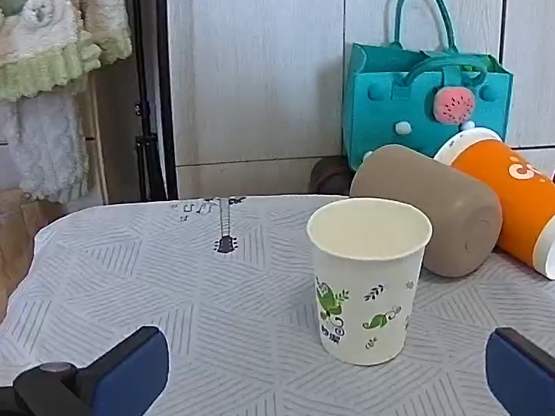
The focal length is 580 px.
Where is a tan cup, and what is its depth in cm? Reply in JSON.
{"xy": [460, 207], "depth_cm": 38.9}
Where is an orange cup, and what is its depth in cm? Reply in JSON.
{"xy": [546, 228], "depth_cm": 39.7}
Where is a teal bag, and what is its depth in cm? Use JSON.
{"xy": [414, 100], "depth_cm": 95.9}
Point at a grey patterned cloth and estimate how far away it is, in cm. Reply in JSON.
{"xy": [256, 407], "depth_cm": 29.1}
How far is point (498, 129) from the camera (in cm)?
101.7
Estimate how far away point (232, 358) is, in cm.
32.8
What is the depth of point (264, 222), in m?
0.486
